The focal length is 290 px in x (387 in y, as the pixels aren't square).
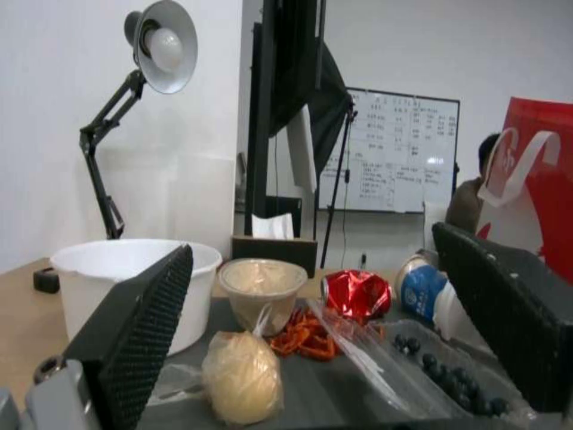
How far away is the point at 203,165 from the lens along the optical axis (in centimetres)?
73.9

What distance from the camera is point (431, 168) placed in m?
2.893

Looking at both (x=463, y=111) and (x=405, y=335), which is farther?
(x=463, y=111)

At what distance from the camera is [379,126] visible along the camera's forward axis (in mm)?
2753

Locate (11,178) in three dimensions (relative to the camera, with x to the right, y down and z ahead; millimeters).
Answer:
(-682, -74, 703)

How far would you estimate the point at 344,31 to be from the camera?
2657 millimetres

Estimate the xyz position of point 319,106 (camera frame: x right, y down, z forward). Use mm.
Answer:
(154, -406, 1400)

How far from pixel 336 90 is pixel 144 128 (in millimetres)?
989

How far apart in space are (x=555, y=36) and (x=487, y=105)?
920 millimetres

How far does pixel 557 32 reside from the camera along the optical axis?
2.993 m

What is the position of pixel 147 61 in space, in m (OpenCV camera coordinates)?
(-0.246, -0.209, 0.506)

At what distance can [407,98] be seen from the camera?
2.777 metres

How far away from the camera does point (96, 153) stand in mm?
735

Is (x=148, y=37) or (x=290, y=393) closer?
(x=290, y=393)

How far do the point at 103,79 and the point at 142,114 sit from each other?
0.360 feet

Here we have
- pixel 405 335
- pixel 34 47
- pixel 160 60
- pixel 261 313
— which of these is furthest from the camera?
pixel 34 47

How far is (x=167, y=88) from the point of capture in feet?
1.721

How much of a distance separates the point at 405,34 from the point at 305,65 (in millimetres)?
2407

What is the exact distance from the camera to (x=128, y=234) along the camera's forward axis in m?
0.769

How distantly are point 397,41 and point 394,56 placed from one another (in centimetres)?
11.0

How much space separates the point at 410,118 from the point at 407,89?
21.5 cm

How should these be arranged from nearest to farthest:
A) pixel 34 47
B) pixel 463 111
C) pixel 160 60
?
pixel 160 60 → pixel 34 47 → pixel 463 111

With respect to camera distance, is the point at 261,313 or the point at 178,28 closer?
the point at 261,313
